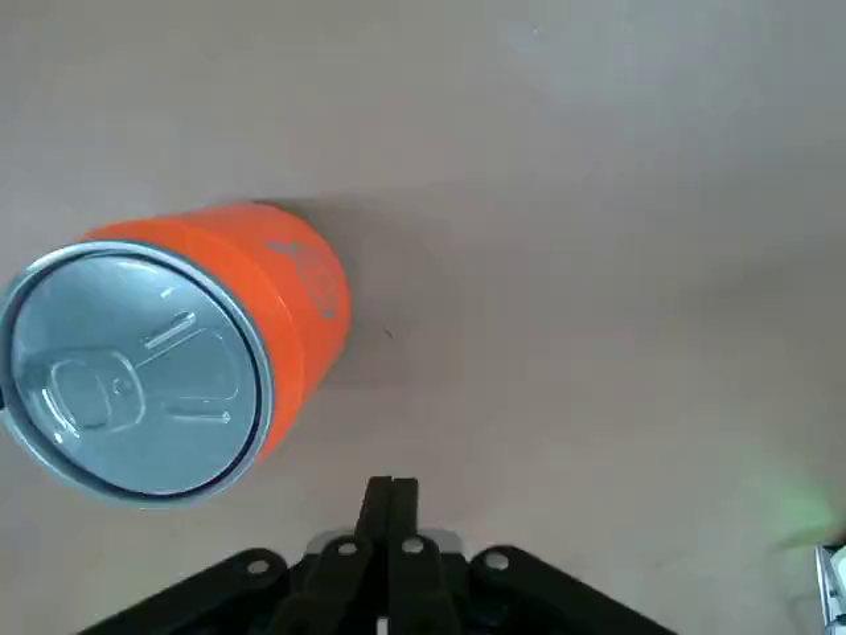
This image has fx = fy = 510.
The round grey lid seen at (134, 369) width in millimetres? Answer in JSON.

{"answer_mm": 145}

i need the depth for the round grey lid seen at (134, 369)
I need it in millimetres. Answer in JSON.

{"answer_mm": 288}

